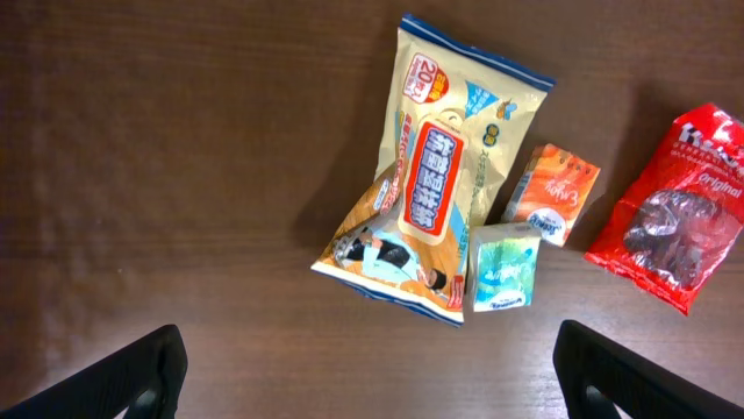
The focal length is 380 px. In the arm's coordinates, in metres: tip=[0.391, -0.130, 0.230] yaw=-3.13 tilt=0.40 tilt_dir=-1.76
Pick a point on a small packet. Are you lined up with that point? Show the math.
Small packet: at (556, 182)
Where the gripper would land: (350, 236)
Error right in the picture ~ 0.173 m
Error up in the picture ~ 0.044 m
Picture right, in the arm's axes = (cos(yaw), sin(yaw)) = (cos(-3.13), sin(-3.13)) = (-1.000, -0.012)
Picture up, in the arm's axes = (-sin(yaw), cos(yaw)) = (0.012, -1.000)
Move = error right * picture right + error up * picture up = 0.173 * (-1.000, -0.012) + 0.044 * (0.012, -1.000) = (-0.172, -0.046) m
Goal = tip + move = (0.391, -0.130) + (-0.172, -0.046) = (0.219, -0.176) m
Distance to move = sqrt((-0.172)**2 + (-0.046)**2) = 0.178 m
Lined up (within 0.02 m)? 0.178 >= 0.02, so no
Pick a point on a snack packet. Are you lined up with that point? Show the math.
Snack packet: at (466, 98)
Where the gripper would land: (350, 236)
Error right in the picture ~ 0.092 m
Error up in the picture ~ 0.110 m
Picture right, in the arm's axes = (cos(yaw), sin(yaw)) = (cos(-3.13), sin(-3.13)) = (-1.000, -0.012)
Picture up, in the arm's axes = (-sin(yaw), cos(yaw)) = (0.012, -1.000)
Move = error right * picture right + error up * picture up = 0.092 * (-1.000, -0.012) + 0.110 * (0.012, -1.000) = (-0.091, -0.111) m
Goal = tip + move = (0.391, -0.130) + (-0.091, -0.111) = (0.300, -0.241) m
Distance to move = sqrt((-0.091)**2 + (-0.111)**2) = 0.144 m
Lined up (within 0.02 m)? 0.144 >= 0.02, so no
